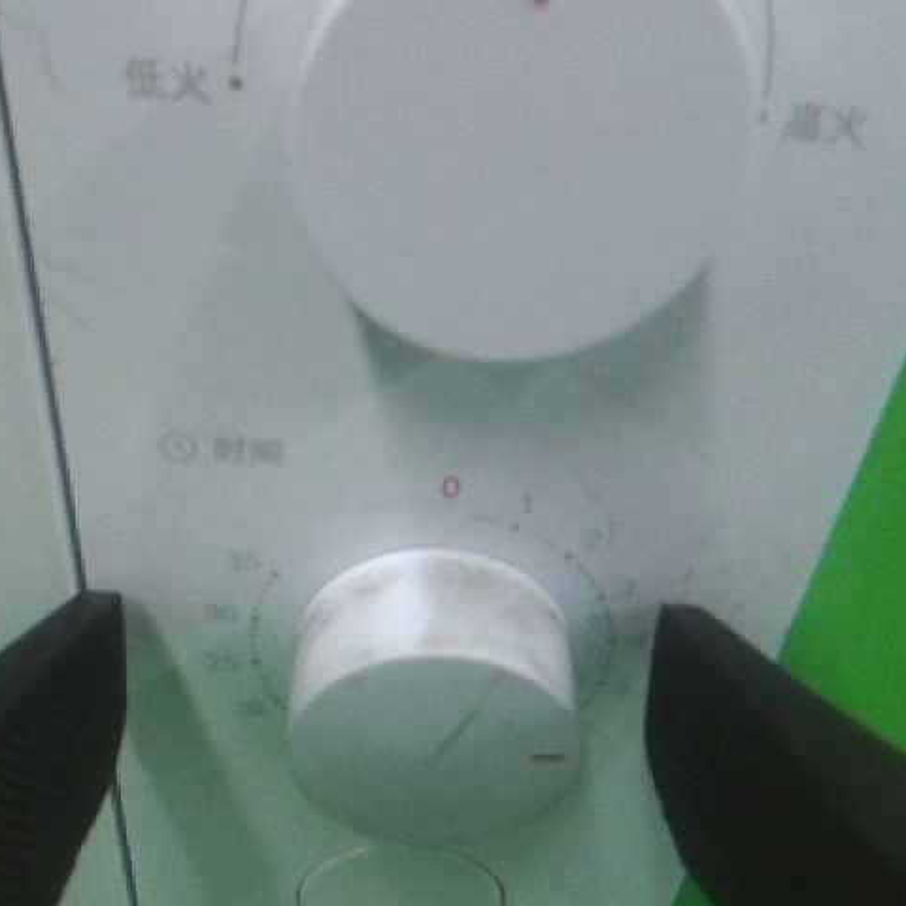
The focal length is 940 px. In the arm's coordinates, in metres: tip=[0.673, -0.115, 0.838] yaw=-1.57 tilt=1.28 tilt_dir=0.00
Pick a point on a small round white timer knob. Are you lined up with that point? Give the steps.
Small round white timer knob: at (427, 689)
Where the gripper would land, going straight down: (400, 663)
Offset right in the image ≈ 0.003 m
Offset up in the image ≈ -0.008 m
Image right, in the arm's axes = (cos(yaw), sin(yaw)) = (cos(-1.57), sin(-1.57)) = (0.001, -1.000)
Image up, in the arm's axes = (-sin(yaw), cos(yaw)) = (1.000, 0.001)
Move = offset right × image right + offset up × image up = 0.003 × (0.001, -1.000) + (-0.008) × (1.000, 0.001) = (-0.008, -0.003) m
Target = tip + move = (0.673, -0.115) + (-0.008, -0.003) = (0.665, -0.118) m
Distance to move = √((-0.008)² + (-0.003)²) = 0.009 m
Lined up (within 0.02 m)? 0.009 < 0.02, so yes
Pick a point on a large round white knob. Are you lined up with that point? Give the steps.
Large round white knob: at (521, 170)
Where the gripper would land, going straight down: (400, 663)
Offset right in the image ≈ 0.008 m
Offset up in the image ≈ -0.004 m
Image right, in the arm's axes = (cos(yaw), sin(yaw)) = (cos(-1.57), sin(-1.57)) = (0.001, -1.000)
Image up, in the arm's axes = (-sin(yaw), cos(yaw)) = (1.000, 0.001)
Move = offset right × image right + offset up × image up = 0.008 × (0.001, -1.000) + (-0.004) × (1.000, 0.001) = (-0.004, -0.008) m
Target = tip + move = (0.673, -0.115) + (-0.004, -0.008) = (0.669, -0.123) m
Distance to move = √((-0.004)² + (-0.008)²) = 0.009 m
Lined up (within 0.02 m)? 0.009 < 0.02, so yes
